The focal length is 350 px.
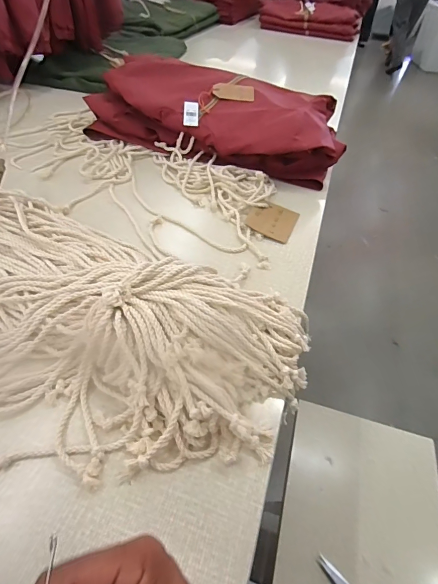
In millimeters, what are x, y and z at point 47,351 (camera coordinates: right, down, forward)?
(-225, 78, 461)

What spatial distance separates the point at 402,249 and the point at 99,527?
1.884m

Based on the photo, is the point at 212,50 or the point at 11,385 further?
the point at 212,50

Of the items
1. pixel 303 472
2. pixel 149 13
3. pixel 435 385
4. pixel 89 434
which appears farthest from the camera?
pixel 149 13

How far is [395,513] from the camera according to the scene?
2.074ft

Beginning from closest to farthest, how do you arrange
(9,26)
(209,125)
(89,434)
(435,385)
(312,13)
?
(89,434) < (209,125) < (9,26) < (435,385) < (312,13)

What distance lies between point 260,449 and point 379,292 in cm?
153.4

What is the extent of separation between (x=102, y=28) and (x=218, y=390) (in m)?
1.388

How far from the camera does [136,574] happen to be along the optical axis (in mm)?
195

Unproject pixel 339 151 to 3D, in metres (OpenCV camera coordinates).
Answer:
(0.269, -0.314, 0.786)

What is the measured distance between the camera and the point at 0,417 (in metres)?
0.408

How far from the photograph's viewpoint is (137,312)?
43.9 cm

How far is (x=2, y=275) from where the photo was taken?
20.26 inches

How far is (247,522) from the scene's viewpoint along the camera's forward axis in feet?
1.165

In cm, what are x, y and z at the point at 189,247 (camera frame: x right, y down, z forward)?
(-5.4, -8.1, 64.3)

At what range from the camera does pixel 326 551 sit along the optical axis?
1.897 ft

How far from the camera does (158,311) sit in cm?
44.9

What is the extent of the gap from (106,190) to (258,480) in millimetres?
615

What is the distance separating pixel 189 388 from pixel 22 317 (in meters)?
0.249

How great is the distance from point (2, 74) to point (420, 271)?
71.57 inches

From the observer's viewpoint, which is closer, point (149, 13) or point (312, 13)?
point (149, 13)

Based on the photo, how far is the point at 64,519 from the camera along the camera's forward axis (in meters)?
0.348

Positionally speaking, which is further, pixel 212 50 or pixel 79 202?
pixel 212 50
